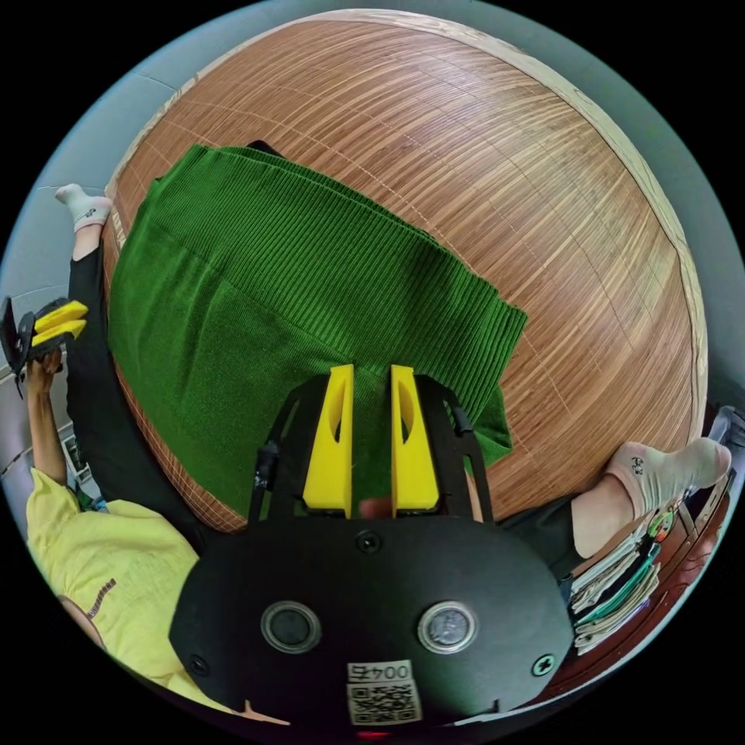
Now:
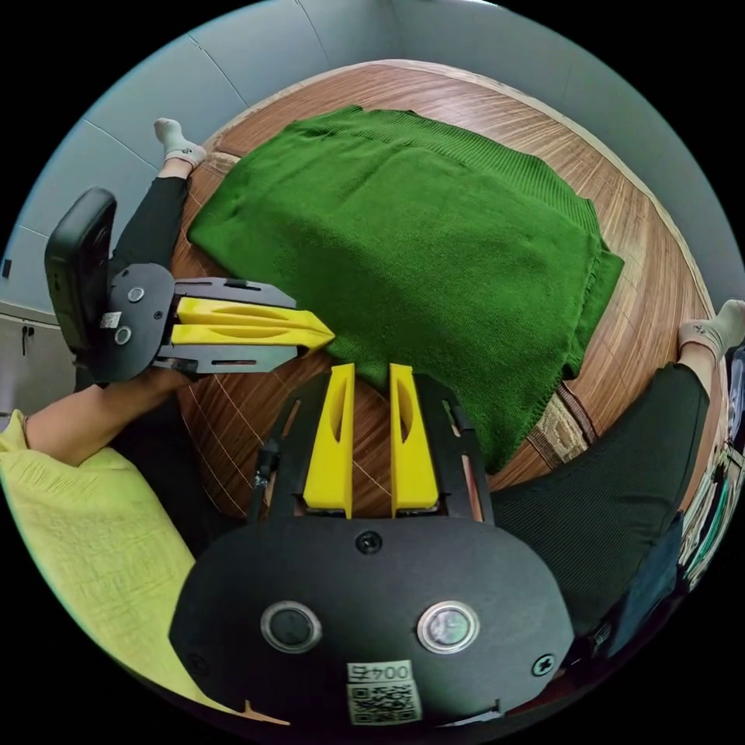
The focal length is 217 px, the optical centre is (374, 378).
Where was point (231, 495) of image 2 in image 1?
[207, 523]
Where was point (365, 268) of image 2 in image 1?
[221, 459]
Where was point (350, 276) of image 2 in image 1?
[215, 462]
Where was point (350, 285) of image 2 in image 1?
[217, 468]
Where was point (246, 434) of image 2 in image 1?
[203, 504]
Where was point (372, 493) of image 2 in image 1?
hidden
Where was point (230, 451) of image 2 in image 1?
[198, 506]
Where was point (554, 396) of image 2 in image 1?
hidden
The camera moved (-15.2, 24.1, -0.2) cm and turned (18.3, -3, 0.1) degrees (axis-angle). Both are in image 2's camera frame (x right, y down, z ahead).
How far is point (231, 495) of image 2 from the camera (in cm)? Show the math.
Match in image 1: (207, 523)
Lens distortion: too large to triangulate
Depth by eye ≈ 22.6 cm
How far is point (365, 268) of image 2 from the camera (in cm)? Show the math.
Match in image 1: (221, 459)
Lens distortion: too large to triangulate
Depth by eye ≈ 16.8 cm
